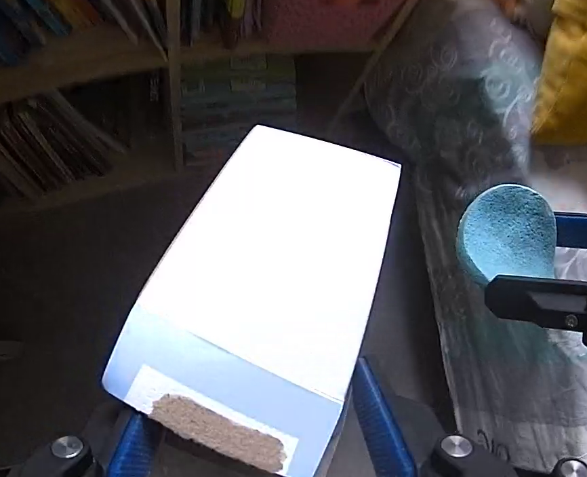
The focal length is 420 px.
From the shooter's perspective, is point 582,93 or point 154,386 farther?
point 582,93

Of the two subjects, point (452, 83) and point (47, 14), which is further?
point (452, 83)

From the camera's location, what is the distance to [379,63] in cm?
69.5

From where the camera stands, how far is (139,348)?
0.292 ft

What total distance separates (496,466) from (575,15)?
527 millimetres

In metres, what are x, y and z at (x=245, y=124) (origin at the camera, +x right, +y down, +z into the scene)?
(-0.083, -0.202, 0.716)

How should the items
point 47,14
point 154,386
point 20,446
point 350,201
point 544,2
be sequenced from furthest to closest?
point 20,446, point 544,2, point 47,14, point 350,201, point 154,386

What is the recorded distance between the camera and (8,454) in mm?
586

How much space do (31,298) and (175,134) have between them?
1.381 feet

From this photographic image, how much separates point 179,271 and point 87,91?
691 millimetres

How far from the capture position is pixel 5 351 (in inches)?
23.22

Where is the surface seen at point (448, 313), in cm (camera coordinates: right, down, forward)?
(27.3, 12.7, 69.0)

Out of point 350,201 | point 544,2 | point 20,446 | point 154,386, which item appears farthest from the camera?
point 20,446

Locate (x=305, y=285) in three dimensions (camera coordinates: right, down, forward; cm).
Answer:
(0.3, 1.3, 11.6)

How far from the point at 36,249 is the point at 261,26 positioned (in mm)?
593

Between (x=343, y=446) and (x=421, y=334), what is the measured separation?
0.289 metres

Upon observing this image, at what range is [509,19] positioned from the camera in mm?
513

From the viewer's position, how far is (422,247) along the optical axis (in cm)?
91.7

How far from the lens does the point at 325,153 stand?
154mm

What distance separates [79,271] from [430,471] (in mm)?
784

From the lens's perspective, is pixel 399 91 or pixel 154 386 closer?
pixel 154 386

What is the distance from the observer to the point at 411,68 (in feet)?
2.059

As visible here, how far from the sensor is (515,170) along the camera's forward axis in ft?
1.607
